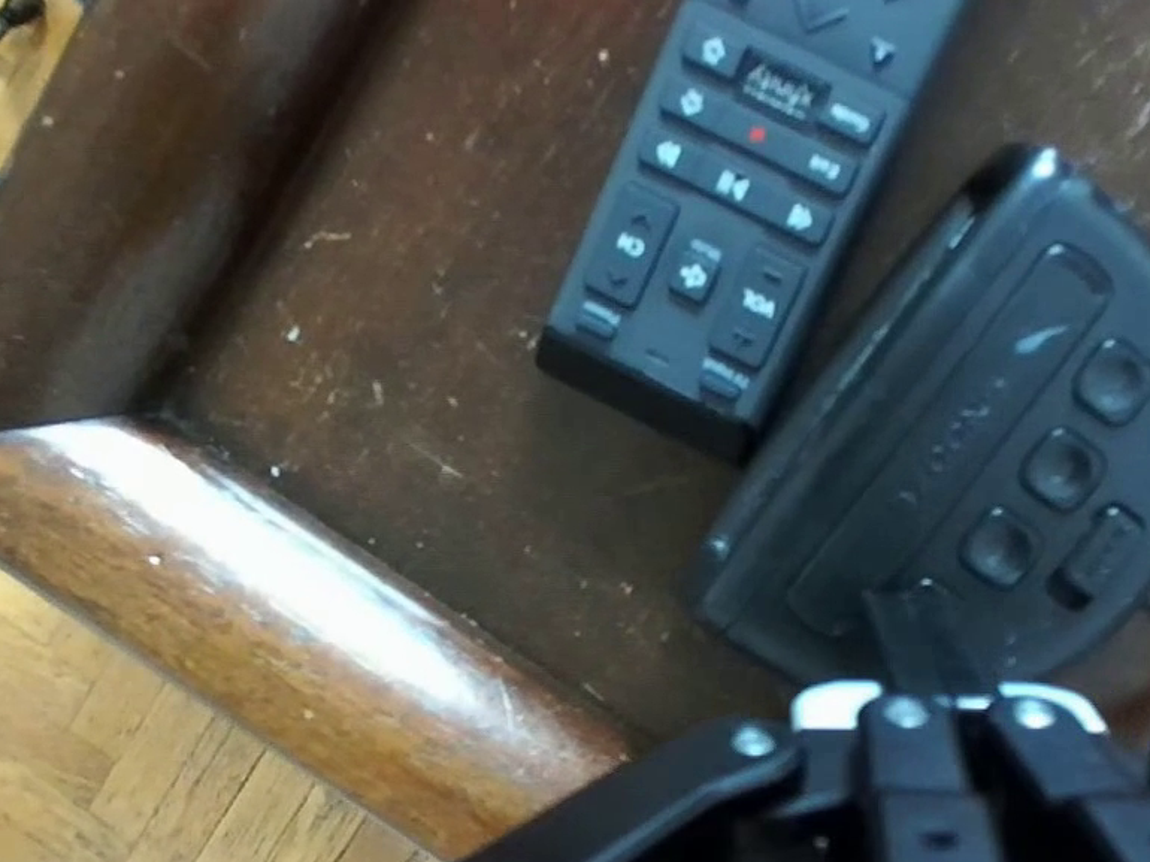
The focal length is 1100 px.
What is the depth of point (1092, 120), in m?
0.201
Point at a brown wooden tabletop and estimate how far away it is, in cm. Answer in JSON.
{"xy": [411, 493], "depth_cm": 22.1}
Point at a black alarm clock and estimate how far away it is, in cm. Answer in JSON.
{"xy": [1104, 493], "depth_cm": 17.0}
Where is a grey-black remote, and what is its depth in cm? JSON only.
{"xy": [723, 209], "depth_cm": 19.1}
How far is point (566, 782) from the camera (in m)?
0.204
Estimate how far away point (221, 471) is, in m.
0.218
